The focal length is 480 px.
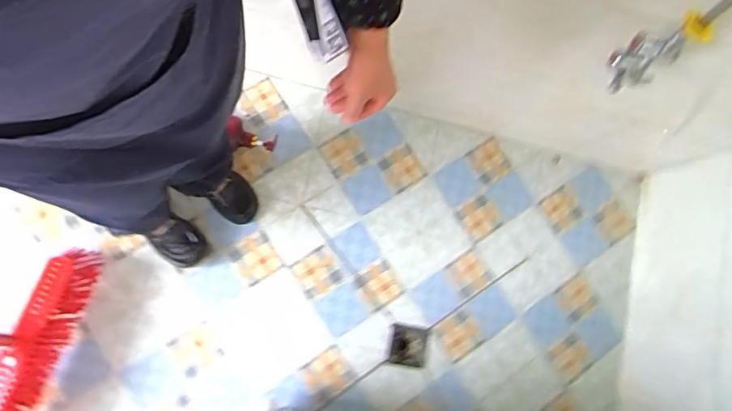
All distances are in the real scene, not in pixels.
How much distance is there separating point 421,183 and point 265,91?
453mm

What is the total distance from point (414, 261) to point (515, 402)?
1.371ft

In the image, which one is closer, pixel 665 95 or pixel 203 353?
pixel 665 95

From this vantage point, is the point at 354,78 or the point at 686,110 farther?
the point at 686,110

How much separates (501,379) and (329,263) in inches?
20.17

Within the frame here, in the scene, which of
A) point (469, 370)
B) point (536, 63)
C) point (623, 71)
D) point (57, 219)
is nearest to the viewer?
point (623, 71)

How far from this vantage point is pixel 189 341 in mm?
1067

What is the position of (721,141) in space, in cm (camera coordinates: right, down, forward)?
(77.6, -13.9, 105.0)

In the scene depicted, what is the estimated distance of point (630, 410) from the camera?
1.154 metres

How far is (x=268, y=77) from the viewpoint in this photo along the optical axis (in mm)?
1187

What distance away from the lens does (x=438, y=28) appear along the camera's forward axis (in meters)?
0.912

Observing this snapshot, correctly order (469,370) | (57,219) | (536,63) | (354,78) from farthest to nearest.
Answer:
(469,370) → (57,219) → (536,63) → (354,78)

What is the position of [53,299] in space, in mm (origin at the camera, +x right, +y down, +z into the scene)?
(-579, 175, 890)

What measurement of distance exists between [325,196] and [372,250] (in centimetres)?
18.2

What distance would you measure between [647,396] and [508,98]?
78.3cm

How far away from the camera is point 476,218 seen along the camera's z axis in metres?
1.251

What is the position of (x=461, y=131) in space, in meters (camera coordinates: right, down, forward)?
(0.268, -0.208, 1.353)

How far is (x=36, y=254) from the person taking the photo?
1.029 metres

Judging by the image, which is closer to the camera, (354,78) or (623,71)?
(354,78)

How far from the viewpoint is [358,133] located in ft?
3.977

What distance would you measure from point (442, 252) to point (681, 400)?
0.629 m

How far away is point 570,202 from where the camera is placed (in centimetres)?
126.7

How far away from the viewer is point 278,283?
44.16 inches
